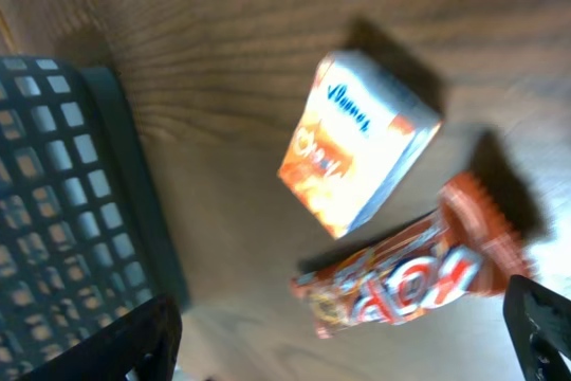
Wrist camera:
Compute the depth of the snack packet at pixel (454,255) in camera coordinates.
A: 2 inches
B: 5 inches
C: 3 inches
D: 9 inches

B

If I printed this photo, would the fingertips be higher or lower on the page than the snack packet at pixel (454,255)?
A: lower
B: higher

A

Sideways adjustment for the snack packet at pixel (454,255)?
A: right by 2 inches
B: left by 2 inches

A

